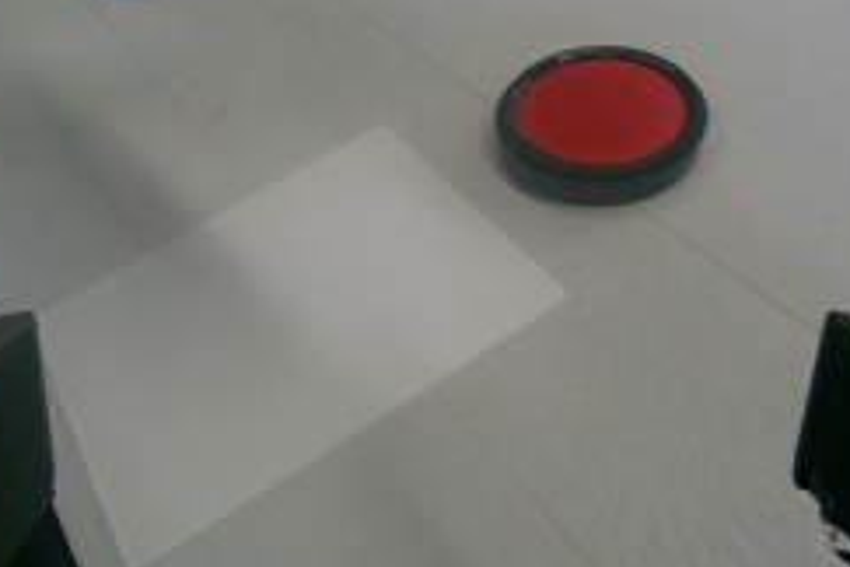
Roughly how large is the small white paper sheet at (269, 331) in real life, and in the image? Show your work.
True span ≈ 14.6 cm
Endpoints: (80, 450), (469, 207)
Span in pixels = √((469 - 80)² + (450 - 207)²) = 459 px
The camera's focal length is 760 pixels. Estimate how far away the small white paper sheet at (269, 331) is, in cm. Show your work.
Depth = focal length × true span / span in pixels = 760 × 14.6 / 459 = 24.2 cm
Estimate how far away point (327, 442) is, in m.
0.21
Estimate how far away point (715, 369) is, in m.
0.20
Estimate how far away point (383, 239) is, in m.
0.26
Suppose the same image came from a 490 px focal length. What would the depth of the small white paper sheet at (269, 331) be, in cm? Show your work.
Depth = focal length × true span / span in pixels = 490 × 14.6 / 459 = 15.6 cm
